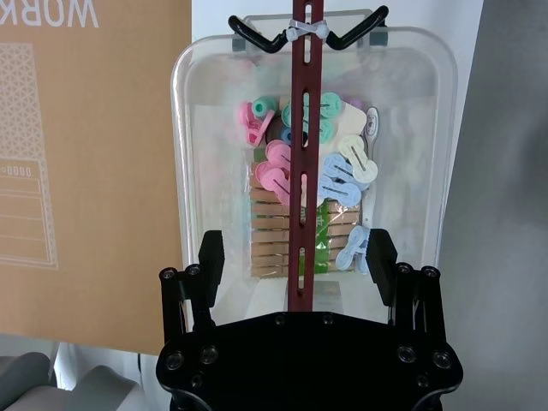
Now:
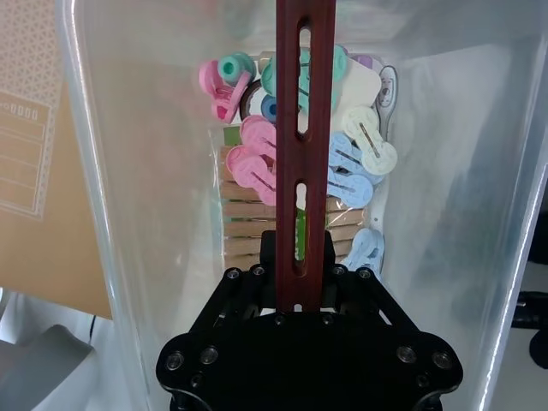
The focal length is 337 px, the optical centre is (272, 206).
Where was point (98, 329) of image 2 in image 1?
[144, 365]
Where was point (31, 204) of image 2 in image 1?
[45, 255]
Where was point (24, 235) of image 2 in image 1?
[47, 286]
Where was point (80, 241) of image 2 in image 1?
[96, 282]
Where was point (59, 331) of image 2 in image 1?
[101, 371]
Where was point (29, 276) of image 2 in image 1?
[60, 323]
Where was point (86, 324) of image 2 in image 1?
[133, 363]
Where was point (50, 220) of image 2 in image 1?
[64, 267]
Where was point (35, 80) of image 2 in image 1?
[20, 139]
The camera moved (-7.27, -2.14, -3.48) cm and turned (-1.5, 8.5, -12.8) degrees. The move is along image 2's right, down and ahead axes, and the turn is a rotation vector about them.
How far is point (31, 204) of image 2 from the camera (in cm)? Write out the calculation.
Same point in image 1: (45, 255)
Lens distortion: small
Without the rotation = (45, 255) rotated by (1.5, -8.5, 12.8) degrees = (-41, 188)
Parallax in x = -41 - 31 = -72 px
Pixels from centre = -41 - 272 = -313 px
Depth = (focal length * move right - pixels from centre * move ahead) / parallax = (337 * (-7.27) - (-313) * (-3.48)) / (-72) = (-2449.99 - 1089.24) / (-72) = -3539.23 / (-72) = 49.2 cm
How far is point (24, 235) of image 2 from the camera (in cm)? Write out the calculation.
Same point in image 1: (47, 286)
Lens distortion: small
Without the rotation = (47, 286) rotated by (1.5, -8.5, 12.8) degrees = (-46, 222)
Parallax in x = -46 - 24 = -70 px
Pixels from centre = -46 - 272 = -318 px
Depth = (focal length * move right - pixels from centre * move ahead) / parallax = (337 * (-7.27) - (-318) * (-3.48)) / (-70) = (-2449.99 - 1106.64) / (-70) = -3556.63 / (-70) = 50.8 cm
